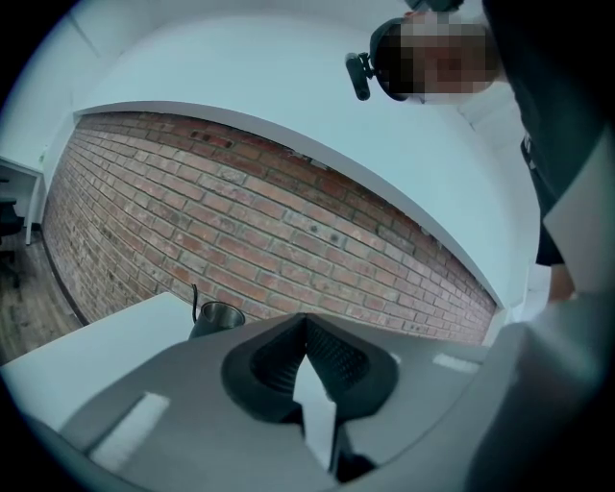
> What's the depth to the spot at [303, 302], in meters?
Looks like 0.51 m.
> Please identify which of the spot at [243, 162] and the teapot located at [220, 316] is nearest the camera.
The teapot located at [220, 316] is in front.
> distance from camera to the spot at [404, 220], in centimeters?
Its depth is about 59 cm.
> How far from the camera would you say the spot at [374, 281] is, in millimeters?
That's 559 mm.
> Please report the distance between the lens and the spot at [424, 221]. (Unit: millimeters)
514 mm or so.
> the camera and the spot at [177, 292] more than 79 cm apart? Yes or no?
No
